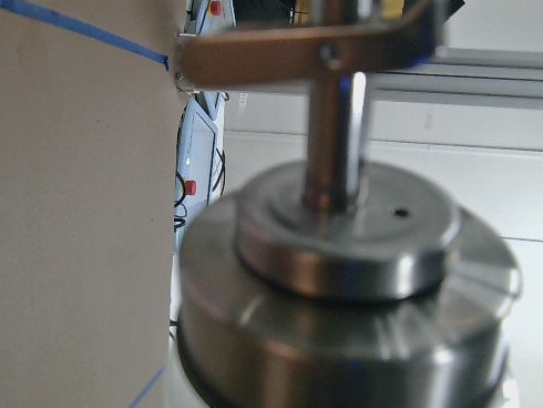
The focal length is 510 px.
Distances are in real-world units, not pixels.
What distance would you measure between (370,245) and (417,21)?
6.0 centimetres

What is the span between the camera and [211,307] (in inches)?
5.51

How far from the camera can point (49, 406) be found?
1.337 ft

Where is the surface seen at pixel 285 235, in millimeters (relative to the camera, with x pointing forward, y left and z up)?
(141, -4, -9)

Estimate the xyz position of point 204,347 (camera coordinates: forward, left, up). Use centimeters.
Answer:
(14.4, 1.9, -4.0)

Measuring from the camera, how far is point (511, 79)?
581mm

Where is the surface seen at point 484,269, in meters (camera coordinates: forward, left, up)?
(0.156, -0.065, -0.020)

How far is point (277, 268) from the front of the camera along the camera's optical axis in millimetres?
140

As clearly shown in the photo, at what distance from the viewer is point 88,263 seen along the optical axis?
1.484ft

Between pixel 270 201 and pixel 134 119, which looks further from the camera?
pixel 134 119

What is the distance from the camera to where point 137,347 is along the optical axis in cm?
58.9

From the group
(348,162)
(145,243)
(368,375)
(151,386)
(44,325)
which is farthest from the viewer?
(151,386)

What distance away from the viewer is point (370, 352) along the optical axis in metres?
0.13

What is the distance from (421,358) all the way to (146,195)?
19.09 inches

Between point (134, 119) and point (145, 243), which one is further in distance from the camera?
point (145, 243)

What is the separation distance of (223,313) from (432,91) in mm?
536

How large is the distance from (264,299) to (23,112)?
0.905 ft

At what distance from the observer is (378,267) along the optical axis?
13.2cm

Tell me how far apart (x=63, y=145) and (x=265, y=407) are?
12.68 inches

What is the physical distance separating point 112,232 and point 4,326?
0.542 ft

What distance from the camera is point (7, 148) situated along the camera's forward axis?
32.9 centimetres

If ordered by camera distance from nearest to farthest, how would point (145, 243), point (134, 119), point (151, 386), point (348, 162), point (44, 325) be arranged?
point (348, 162) < point (44, 325) < point (134, 119) < point (145, 243) < point (151, 386)

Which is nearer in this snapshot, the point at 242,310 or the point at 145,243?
the point at 242,310
